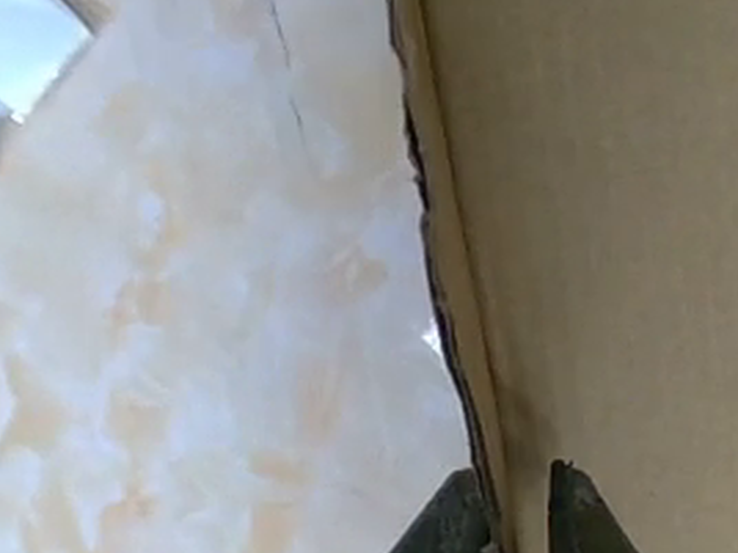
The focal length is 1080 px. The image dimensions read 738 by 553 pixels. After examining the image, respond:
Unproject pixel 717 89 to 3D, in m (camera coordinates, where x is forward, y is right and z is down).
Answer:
(0.145, 0.048, -0.026)

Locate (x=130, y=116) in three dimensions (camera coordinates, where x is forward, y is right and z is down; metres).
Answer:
(0.197, -0.041, -0.028)

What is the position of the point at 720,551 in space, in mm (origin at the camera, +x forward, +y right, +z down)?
(165, 56, 44)

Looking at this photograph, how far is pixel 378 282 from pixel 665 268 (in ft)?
0.18

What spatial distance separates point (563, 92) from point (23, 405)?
0.14 meters

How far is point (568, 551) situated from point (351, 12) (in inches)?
3.95

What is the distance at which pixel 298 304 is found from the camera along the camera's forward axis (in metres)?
0.20

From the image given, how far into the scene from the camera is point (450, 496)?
0.13m

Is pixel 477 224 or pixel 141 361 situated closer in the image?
pixel 477 224

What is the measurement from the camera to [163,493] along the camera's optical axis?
0.736 ft

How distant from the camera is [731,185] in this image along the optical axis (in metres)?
0.15

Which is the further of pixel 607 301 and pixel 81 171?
pixel 81 171

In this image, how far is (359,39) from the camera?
0.581 ft

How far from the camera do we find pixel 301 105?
185 mm

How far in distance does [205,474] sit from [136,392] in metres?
0.02

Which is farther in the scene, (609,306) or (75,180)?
(75,180)

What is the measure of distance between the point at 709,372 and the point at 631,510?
25 mm

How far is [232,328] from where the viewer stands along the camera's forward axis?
0.20 metres

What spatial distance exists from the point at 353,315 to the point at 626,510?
0.06 metres

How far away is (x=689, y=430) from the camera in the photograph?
0.521 feet

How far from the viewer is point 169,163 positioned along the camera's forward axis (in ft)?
0.65
